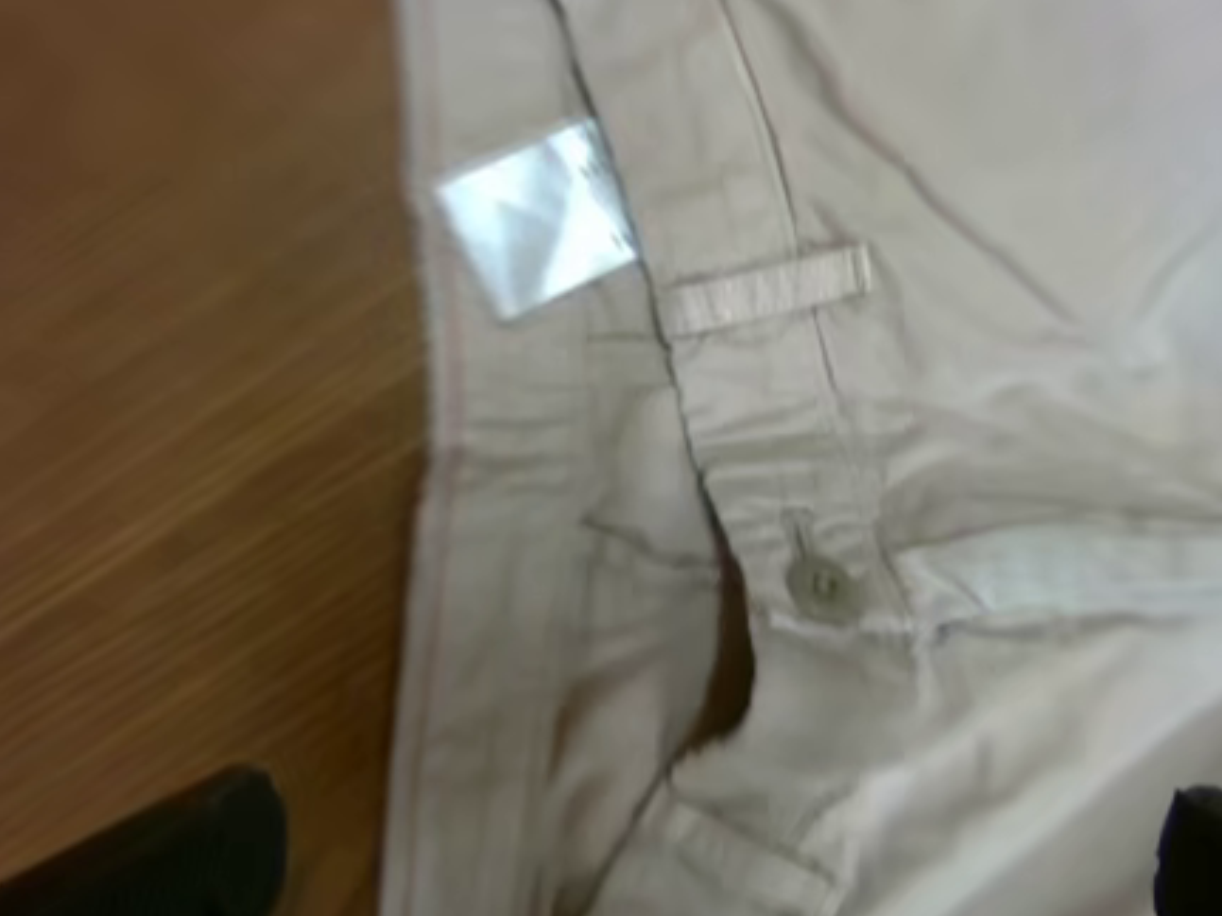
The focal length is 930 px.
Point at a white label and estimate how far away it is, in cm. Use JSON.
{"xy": [540, 214], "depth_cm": 24.0}
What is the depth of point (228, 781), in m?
0.087
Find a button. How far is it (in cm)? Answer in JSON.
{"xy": [815, 582], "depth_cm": 25.2}
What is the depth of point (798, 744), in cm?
25.4
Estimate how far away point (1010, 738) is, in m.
0.259
